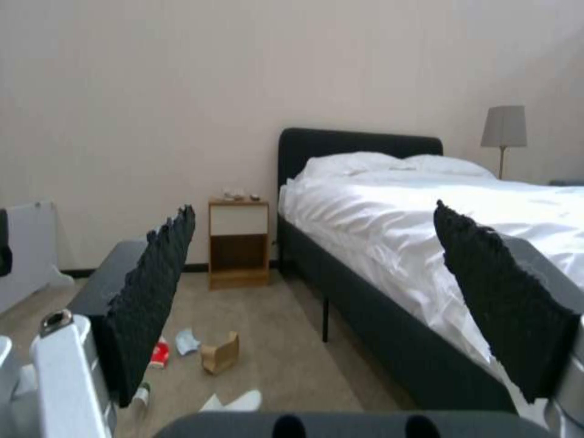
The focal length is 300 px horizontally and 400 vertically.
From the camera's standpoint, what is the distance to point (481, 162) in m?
2.79

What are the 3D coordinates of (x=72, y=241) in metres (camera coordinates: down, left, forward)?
(0.126, 1.495, 1.988)

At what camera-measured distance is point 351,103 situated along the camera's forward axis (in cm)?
238.8

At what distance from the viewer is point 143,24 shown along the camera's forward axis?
1.96 metres

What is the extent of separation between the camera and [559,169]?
3.04 metres

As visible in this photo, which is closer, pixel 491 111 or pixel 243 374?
pixel 243 374

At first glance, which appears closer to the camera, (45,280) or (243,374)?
(243,374)

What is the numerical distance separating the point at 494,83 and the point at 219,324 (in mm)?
2858

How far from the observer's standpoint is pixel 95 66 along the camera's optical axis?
1916mm

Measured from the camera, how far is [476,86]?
2.66 m

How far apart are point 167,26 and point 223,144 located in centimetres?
68.4

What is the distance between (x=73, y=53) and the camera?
188.0cm

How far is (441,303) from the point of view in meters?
0.64

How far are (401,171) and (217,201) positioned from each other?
1.18m

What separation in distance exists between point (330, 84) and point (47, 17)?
1880mm

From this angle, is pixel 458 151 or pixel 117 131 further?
pixel 458 151

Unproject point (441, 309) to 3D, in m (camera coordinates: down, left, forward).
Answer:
(0.151, -0.320, 0.636)

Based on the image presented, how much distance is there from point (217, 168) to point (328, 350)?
1.32 metres

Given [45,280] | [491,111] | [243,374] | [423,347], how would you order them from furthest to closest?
[491,111] > [45,280] > [243,374] > [423,347]

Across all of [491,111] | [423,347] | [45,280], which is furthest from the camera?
[491,111]

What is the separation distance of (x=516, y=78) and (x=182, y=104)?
2.97 m

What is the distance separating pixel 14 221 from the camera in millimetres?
1583

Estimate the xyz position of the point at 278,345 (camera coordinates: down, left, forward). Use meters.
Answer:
(0.442, 0.066, 1.354)
